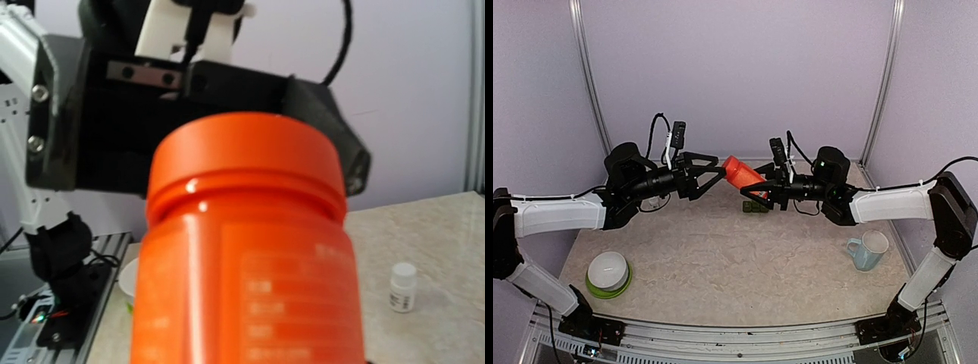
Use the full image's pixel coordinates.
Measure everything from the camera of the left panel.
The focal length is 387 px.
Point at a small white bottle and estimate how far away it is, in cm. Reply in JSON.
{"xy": [402, 286], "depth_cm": 45.2}
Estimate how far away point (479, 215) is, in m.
0.64
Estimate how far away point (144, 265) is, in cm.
8.4
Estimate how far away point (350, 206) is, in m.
0.79
